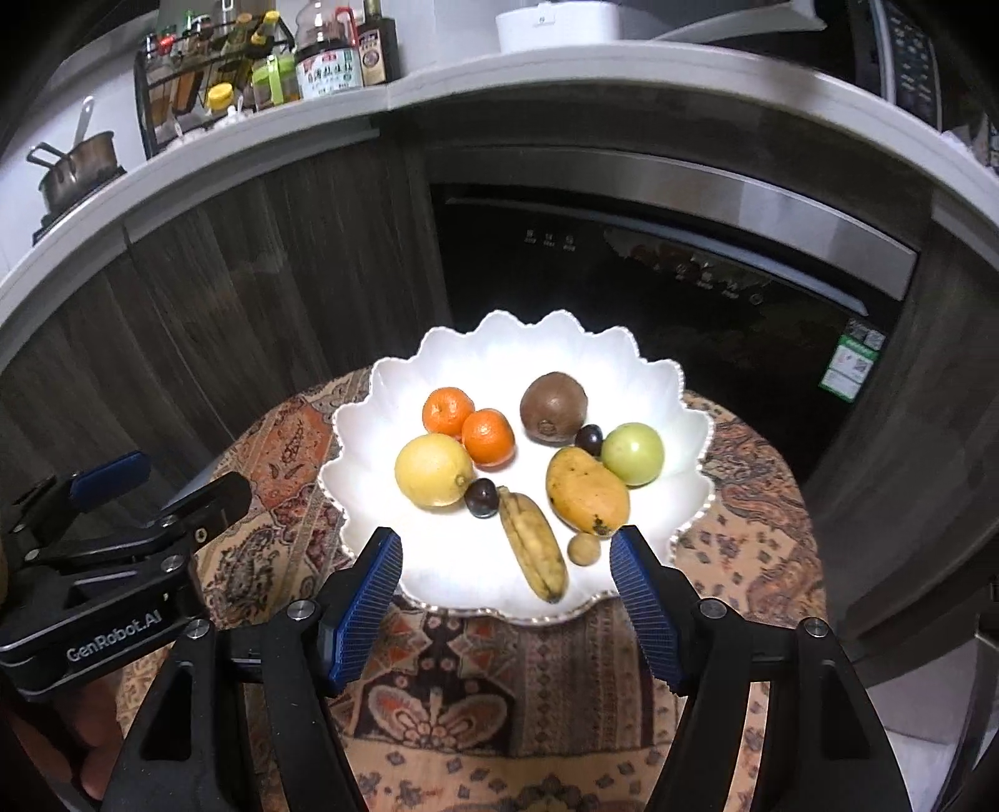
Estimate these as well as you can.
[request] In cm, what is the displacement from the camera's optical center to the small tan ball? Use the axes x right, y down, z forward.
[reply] (5.2, 7.9, 24.1)
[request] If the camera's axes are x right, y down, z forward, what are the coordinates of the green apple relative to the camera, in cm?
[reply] (9.1, 1.7, 26.5)
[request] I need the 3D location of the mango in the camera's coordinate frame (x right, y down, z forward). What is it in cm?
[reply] (5.5, 4.3, 25.4)
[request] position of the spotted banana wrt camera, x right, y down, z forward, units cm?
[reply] (1.9, 7.4, 23.3)
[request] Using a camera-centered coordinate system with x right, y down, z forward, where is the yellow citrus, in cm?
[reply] (-4.8, 2.7, 26.2)
